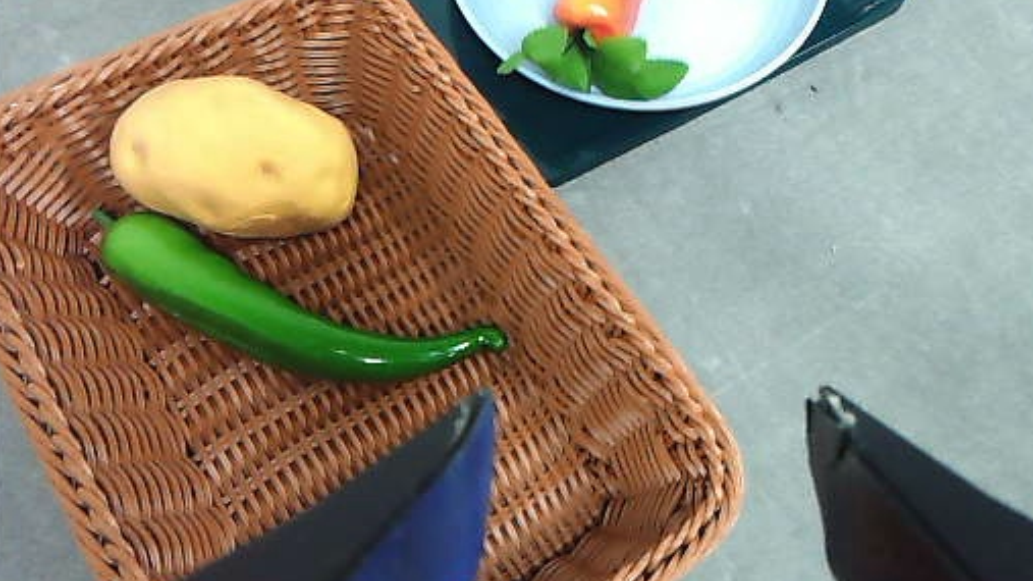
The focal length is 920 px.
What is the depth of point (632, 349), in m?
0.348
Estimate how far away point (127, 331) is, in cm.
36.7
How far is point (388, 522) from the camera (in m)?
0.082
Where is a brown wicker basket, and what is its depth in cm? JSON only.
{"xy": [180, 447], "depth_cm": 34.8}
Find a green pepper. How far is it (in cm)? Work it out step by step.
Pixel: (153, 253)
Edges: (103, 252), (447, 366)
Apparent size = √((447 - 103)² + (366 - 252)²) = 362 px
True size ≈ 13.9 cm
Distance from the camera = focal length · true size / apparent size = 920 · 13.9 / 362 = 35.3 cm
